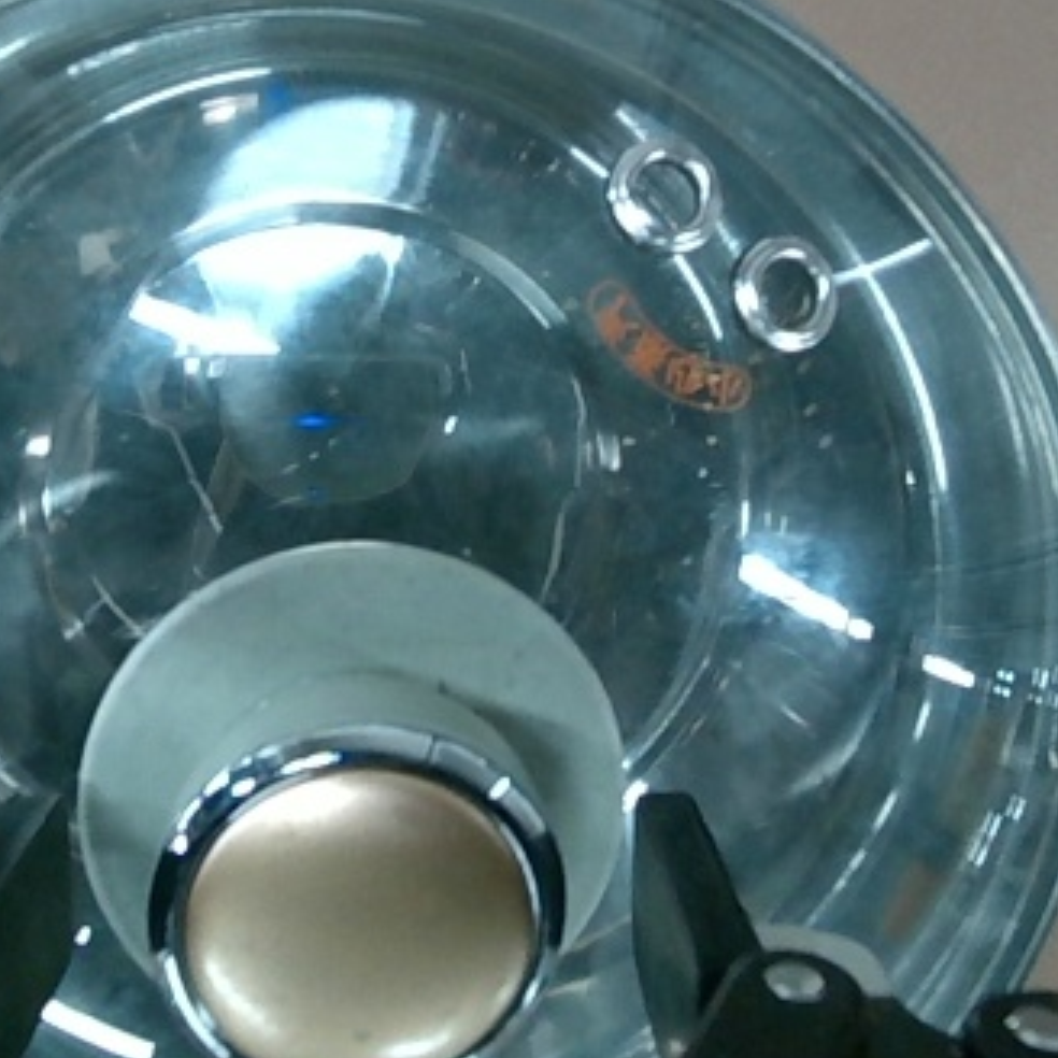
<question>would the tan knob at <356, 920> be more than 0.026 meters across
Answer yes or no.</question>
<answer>Yes</answer>
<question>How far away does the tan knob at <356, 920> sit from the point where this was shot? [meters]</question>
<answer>0.137 meters</answer>
